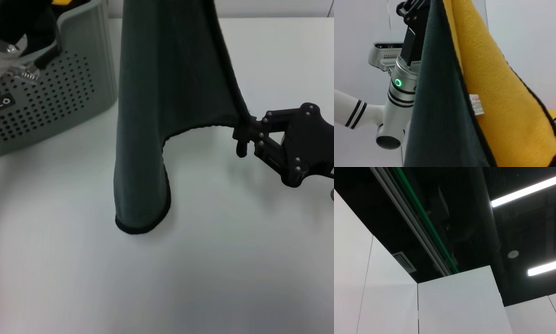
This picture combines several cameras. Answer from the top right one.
* **camera-to-spot at pixel <529, 60> distance:** 78.0cm
* **camera-to-spot at pixel <514, 12> distance:** 82.3cm
* **camera-to-spot at pixel <347, 5> distance:** 70.3cm
* **camera-to-spot at pixel <351, 161> distance:** 68.1cm
